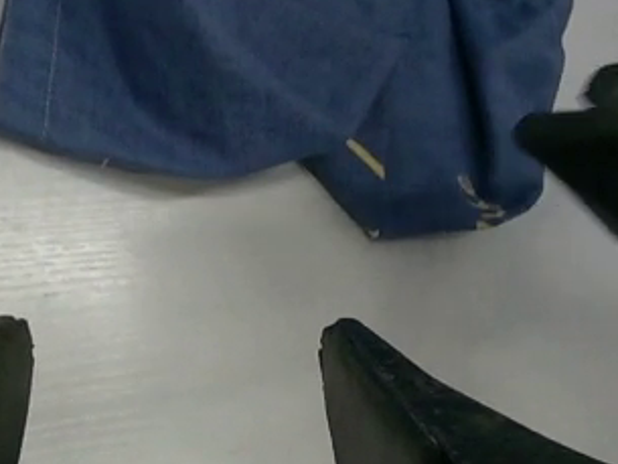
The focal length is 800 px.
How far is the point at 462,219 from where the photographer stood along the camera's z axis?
1.390ft

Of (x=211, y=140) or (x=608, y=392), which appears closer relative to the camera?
(x=211, y=140)

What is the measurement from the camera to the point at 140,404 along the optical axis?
0.291 meters

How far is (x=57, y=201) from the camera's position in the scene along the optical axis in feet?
0.920

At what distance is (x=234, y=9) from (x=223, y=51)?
42 millimetres

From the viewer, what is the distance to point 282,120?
1.030 feet

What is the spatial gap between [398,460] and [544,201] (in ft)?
1.364

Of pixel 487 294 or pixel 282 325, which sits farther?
pixel 487 294

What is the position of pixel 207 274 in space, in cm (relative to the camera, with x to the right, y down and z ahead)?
(-4.1, 1.7, 32.0)

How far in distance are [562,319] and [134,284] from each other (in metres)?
0.291

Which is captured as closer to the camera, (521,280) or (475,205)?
(475,205)

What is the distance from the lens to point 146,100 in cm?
30.6

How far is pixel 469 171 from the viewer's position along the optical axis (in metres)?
0.449

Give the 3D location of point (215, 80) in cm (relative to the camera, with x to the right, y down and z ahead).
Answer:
(-3.6, -5.7, 29.9)

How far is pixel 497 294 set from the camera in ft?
1.474

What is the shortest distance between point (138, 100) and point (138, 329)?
89 mm

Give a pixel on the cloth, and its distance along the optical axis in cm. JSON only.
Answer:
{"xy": [203, 86], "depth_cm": 30.0}

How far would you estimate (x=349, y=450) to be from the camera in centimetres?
13.7
